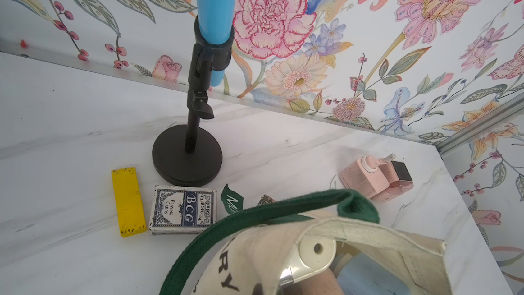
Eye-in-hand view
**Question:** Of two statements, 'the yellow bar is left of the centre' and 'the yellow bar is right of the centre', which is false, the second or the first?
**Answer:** the second

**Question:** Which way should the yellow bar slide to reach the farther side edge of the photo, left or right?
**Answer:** right

